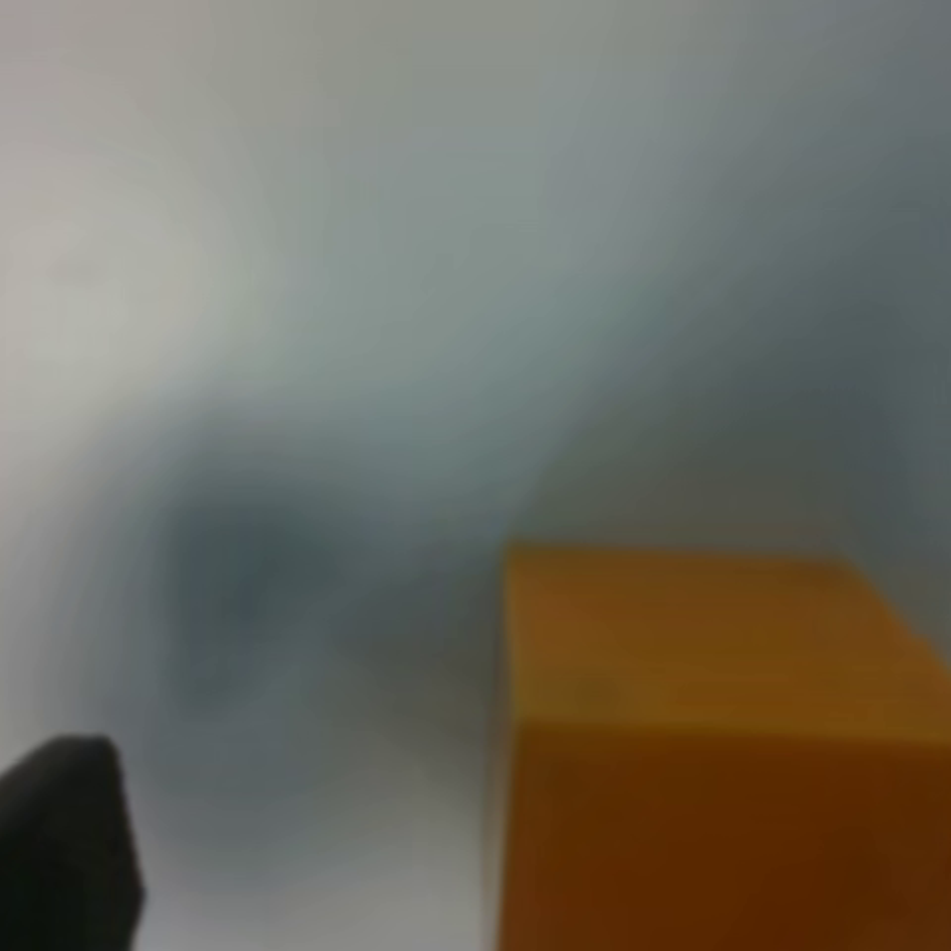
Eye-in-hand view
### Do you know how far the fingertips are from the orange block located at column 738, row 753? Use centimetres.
3.2

